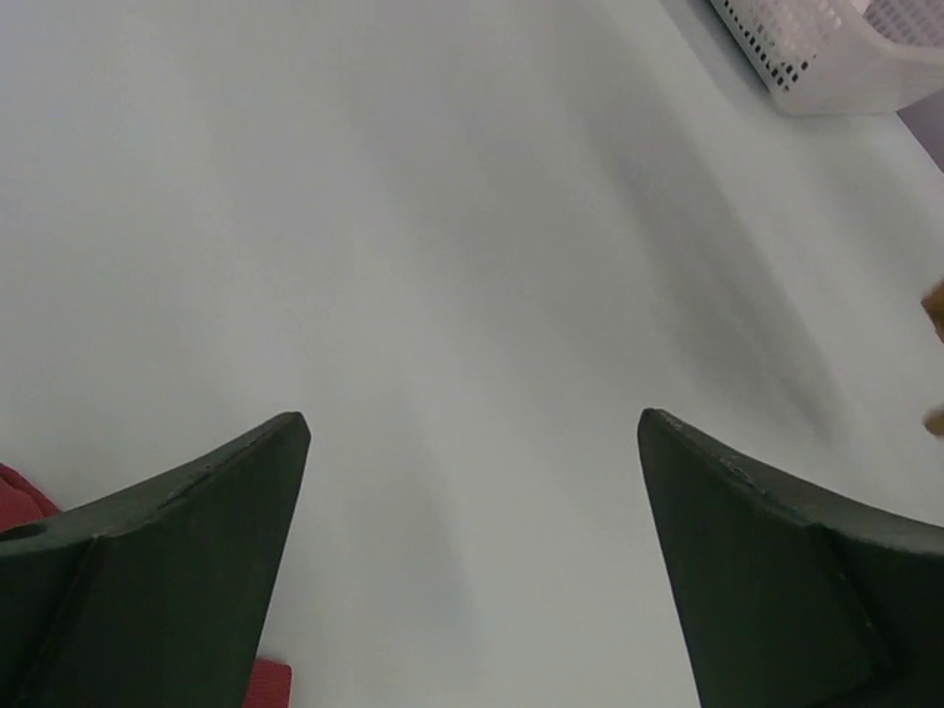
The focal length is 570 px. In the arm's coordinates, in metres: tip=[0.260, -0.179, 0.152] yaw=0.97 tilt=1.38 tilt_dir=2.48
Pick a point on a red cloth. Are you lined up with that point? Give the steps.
Red cloth: at (24, 505)
Spot straight below the gripper: (377, 528)
Error right in the picture ≈ -0.133 m
Error up in the picture ≈ -0.006 m (measured in the arm's xy plane; from this camera angle, the point appears above the landing spot)
Picture right, in the arm's axes = (cos(yaw), sin(yaw)) = (cos(0.97), sin(0.97)) = (0.565, 0.825)
Picture up, in the arm's axes = (-sin(yaw), cos(yaw)) = (-0.825, 0.565)
Move = error right × picture right + error up × picture up = -0.133 × (0.565, 0.825) + (-0.006) × (-0.825, 0.565) = (-0.070, -0.113) m
Target = tip + move = (0.260, -0.179) + (-0.070, -0.113) = (0.190, -0.292) m
Length of the move = √((-0.070)² + (-0.113)²) = 0.133 m
Lined up (within 0.02 m)? 0.133 ≥ 0.02, so no
